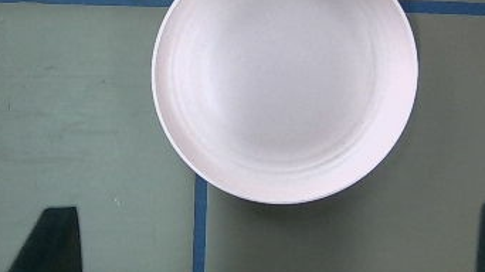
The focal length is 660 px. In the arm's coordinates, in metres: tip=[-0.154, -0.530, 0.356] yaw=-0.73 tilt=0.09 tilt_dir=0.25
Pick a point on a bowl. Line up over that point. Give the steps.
Bowl: pixel (285, 50)
Where the gripper would land: (234, 51)
Offset right in the picture ≈ 0.040 m
Offset up in the picture ≈ 0.000 m
Picture right, in the arm's axes = (cos(yaw), sin(yaw)) = (cos(-0.73), sin(-0.73)) = (0.745, -0.667)
Picture up, in the arm's axes = (-sin(yaw), cos(yaw)) = (0.667, 0.745)
Move = offset right × picture right + offset up × picture up = 0.040 × (0.745, -0.667) + 0.000 × (0.667, 0.745) = (0.030, -0.027) m
Goal = tip + move = (-0.154, -0.530) + (0.030, -0.027) = (-0.124, -0.557) m
Length of the move = √(0.030² + (-0.027)²) = 0.040 m
Lined up already (within 0.02 m)? 0.040 ≥ 0.02, so no
